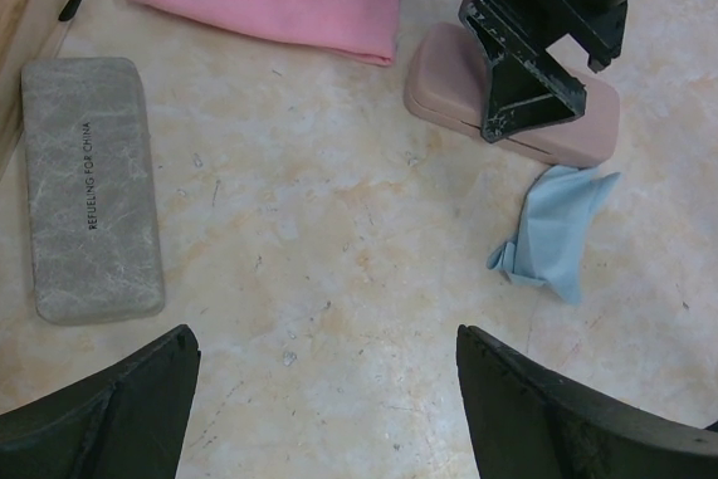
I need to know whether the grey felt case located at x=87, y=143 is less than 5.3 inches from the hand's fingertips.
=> no
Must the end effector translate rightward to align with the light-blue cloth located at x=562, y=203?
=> yes
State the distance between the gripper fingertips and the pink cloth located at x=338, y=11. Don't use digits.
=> twelve inches
